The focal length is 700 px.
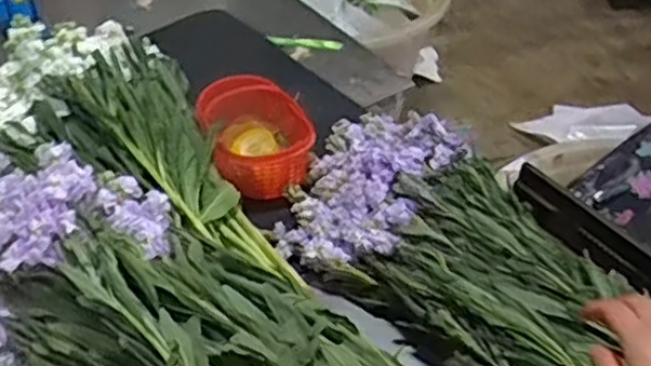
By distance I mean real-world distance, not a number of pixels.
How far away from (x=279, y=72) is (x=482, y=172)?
1.730 ft

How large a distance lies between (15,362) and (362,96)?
71.6 centimetres

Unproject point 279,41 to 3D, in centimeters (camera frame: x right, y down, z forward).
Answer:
(-8.6, -26.7, 132.1)

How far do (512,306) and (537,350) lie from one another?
5.7 cm

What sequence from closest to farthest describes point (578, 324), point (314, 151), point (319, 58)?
point (578, 324)
point (314, 151)
point (319, 58)

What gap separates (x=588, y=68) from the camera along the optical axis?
8.855 feet

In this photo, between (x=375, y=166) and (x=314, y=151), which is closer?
(x=375, y=166)

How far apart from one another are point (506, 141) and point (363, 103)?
141.9 cm

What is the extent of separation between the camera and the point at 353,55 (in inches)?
49.66

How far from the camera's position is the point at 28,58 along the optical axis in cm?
101.1

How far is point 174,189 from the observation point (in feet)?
2.85

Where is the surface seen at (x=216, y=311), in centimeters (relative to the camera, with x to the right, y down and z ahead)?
(-9.8, 11.6, 63.7)

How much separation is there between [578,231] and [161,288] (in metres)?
0.54

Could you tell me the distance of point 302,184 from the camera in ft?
3.33

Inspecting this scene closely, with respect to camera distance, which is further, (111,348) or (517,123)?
(517,123)

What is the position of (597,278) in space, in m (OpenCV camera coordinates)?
(0.295, 0.103, 0.762)

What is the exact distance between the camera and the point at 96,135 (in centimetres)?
94.8

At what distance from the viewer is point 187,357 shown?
0.58 meters

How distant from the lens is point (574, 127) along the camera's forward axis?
2573mm

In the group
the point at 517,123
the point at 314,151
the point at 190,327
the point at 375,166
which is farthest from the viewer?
the point at 517,123

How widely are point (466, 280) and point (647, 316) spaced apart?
236mm

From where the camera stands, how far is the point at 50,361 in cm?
65.6

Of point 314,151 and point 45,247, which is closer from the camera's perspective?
point 45,247
